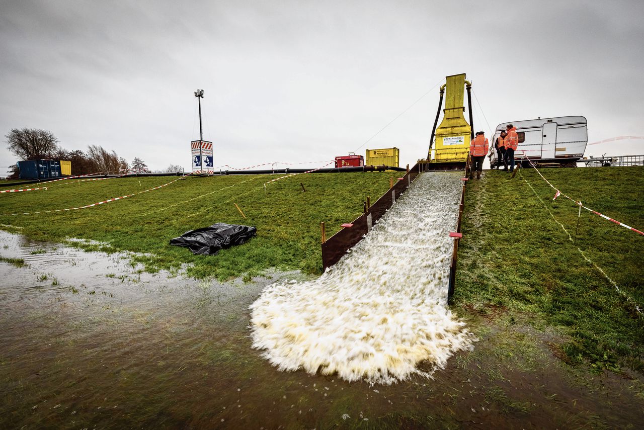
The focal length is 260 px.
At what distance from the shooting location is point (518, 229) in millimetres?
7691

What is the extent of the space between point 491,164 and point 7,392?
20005mm

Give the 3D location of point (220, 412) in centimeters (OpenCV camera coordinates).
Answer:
(-105, 204, 273)

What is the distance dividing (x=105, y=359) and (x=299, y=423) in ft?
9.12

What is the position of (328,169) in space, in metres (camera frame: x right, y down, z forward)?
(0.55, -3.73, 21.58)

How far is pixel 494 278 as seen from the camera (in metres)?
5.65

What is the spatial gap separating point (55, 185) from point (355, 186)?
31.0 metres

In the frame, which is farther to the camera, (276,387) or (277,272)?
(277,272)

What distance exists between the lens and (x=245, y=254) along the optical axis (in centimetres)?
812

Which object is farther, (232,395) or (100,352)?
(100,352)

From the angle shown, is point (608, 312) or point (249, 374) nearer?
point (249, 374)

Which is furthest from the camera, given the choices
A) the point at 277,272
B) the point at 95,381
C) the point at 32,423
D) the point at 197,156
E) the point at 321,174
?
the point at 197,156

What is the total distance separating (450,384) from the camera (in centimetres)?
311

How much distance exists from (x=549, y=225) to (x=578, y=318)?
4.43 meters

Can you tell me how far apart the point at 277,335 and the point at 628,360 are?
4.64m

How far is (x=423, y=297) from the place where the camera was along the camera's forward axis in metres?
5.27

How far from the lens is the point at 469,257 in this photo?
6625 millimetres

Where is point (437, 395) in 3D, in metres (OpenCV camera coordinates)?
(1.30, 2.02, 2.96)

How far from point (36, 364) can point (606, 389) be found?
6803 mm

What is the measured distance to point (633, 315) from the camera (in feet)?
13.6

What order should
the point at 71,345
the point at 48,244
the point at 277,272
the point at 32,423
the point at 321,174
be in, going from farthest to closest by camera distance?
the point at 321,174 > the point at 48,244 > the point at 277,272 > the point at 71,345 > the point at 32,423

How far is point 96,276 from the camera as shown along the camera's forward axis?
21.3 ft

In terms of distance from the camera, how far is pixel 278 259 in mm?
7719
